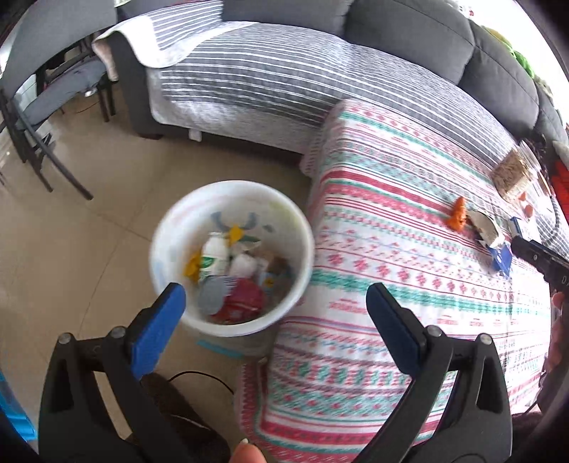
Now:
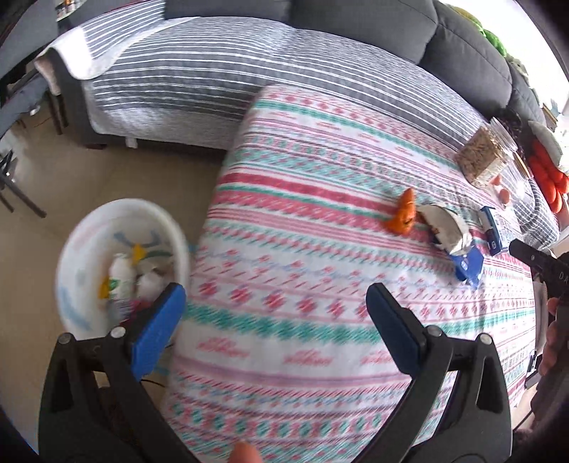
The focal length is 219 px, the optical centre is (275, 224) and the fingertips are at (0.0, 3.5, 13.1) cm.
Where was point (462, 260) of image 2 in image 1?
[497, 255]
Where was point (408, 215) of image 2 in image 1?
[461, 216]
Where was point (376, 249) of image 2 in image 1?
[442, 239]
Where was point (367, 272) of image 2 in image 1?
[438, 255]
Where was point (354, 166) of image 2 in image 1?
[422, 176]
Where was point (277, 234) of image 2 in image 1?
[381, 221]
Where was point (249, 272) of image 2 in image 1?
[365, 247]
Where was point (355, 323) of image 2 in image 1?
[432, 291]
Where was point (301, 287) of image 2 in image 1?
[399, 262]
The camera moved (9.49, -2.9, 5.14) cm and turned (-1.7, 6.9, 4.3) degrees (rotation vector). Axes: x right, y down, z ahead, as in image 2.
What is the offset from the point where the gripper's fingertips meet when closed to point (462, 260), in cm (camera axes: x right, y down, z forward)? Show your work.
In image 1: (497, 255)
Lens distortion: too large to triangulate
Estimated depth: about 20.1 cm
Right of the camera: about 23.9 cm
Down from the camera: about 4.7 cm
Offset = (right, down, depth) - fingertips = (23.9, 4.7, 20.1) - (0.0, 3.5, 13.1) = (23.9, 1.2, 7.0) cm
Would closing now pinch that exact spot? no
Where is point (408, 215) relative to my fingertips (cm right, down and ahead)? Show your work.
In image 1: (461, 216)
Lens distortion: too large to triangulate
Estimated depth: about 22.3 cm
Right of the camera: about 15.6 cm
Down from the camera: about -1.0 cm
Offset = (right, down, depth) - fingertips = (15.6, -1.0, 22.3) - (0.0, 3.5, 13.1) = (15.6, -4.5, 9.2) cm
Would closing now pinch that exact spot? no
